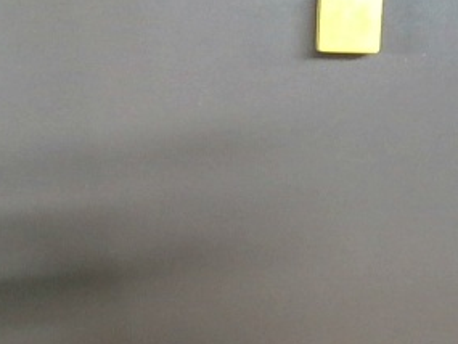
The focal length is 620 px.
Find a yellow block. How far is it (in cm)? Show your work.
Pixel: (349, 21)
Endpoints: (315, 22), (383, 22)
Span in pixels = 383 - 315 = 68 px
Real span ≈ 5.6 cm
Depth = focal length * real span / span in pixels = 620 * 5.6 / 68 = 51.1 cm
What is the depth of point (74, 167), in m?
0.587
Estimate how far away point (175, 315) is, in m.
0.622
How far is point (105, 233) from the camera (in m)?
0.602
